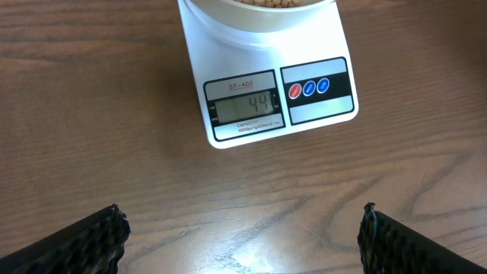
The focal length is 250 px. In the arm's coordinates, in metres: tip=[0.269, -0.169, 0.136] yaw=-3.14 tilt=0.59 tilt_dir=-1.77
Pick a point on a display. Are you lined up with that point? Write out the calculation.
Display: pixel (240, 107)
Spot straight below the gripper: (224, 189)
Error right in the image ≈ 0.013 m
Error up in the image ≈ 0.076 m
Image right, in the arm's axes = (cos(yaw), sin(yaw)) = (cos(-3.14), sin(-3.14)) = (-1.000, -0.002)
Image up, in the arm's axes = (-sin(yaw), cos(yaw)) = (0.002, -1.000)
Move = error right * image right + error up * image up = 0.013 * (-1.000, -0.002) + 0.076 * (0.002, -1.000) = (-0.013, -0.076) m
Target = tip + move = (0.269, -0.169) + (-0.013, -0.076) = (0.256, -0.245) m
Distance to move = sqrt((-0.013)^2 + (-0.076)^2) = 0.077 m
Lined up (within 0.02 m)? 0.077 >= 0.02, so no
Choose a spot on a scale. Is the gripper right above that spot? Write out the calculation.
Scale: pixel (275, 81)
Spot straight below the gripper: (224, 189)
Error right in the image ≈ 0.044 m
Error up in the image ≈ 0.102 m
Image right, in the arm's axes = (cos(yaw), sin(yaw)) = (cos(-3.14), sin(-3.14)) = (-1.000, -0.002)
Image up, in the arm's axes = (-sin(yaw), cos(yaw)) = (0.002, -1.000)
Move = error right * image right + error up * image up = 0.044 * (-1.000, -0.002) + 0.102 * (0.002, -1.000) = (-0.044, -0.102) m
Target = tip + move = (0.269, -0.169) + (-0.044, -0.102) = (0.225, -0.271) m
Distance to move = sqrt((-0.044)^2 + (-0.102)^2) = 0.111 m
Lined up (within 0.02 m)? 0.111 >= 0.02, so no
